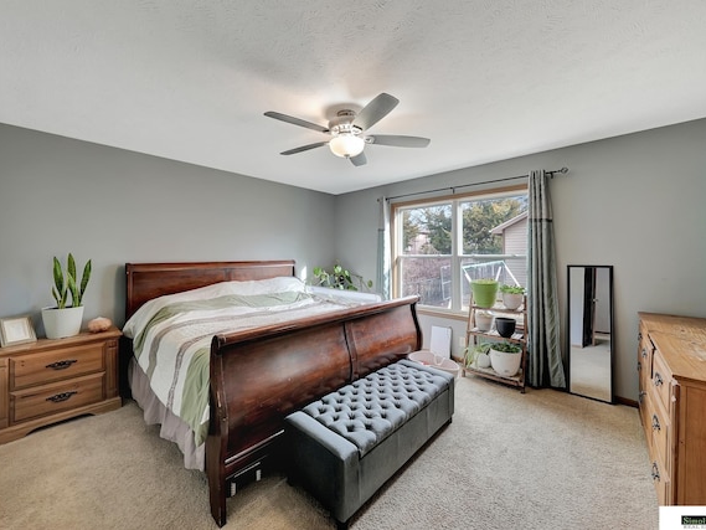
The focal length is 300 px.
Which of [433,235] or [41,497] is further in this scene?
[433,235]

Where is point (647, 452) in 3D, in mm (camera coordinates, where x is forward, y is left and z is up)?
(2075, -2055, -1307)

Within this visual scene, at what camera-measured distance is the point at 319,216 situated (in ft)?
16.6

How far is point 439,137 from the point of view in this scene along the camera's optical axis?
2749mm

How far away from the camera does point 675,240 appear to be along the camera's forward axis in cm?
254

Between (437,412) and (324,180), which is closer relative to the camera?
(437,412)

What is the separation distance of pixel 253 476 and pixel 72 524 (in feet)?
2.97

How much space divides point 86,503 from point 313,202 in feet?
13.6

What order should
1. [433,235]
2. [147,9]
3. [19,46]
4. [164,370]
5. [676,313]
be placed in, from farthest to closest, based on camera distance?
[433,235]
[676,313]
[164,370]
[19,46]
[147,9]

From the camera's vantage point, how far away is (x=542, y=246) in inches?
122

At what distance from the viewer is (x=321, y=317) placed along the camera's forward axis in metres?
2.12

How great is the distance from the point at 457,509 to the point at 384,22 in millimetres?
2521

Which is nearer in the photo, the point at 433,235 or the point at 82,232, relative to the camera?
the point at 82,232

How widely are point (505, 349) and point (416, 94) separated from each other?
264 centimetres

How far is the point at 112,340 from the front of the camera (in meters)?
2.69

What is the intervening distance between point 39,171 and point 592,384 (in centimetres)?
549

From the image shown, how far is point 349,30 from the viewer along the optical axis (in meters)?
1.43

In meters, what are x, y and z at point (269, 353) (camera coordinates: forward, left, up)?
(1.87, 0.52, -0.55)

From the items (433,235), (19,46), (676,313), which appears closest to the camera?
(19,46)

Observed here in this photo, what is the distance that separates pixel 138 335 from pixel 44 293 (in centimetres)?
91

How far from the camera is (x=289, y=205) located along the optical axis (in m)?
4.61

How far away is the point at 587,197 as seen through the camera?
294 cm

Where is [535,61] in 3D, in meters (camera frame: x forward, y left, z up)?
(1.67, -1.02, 1.15)
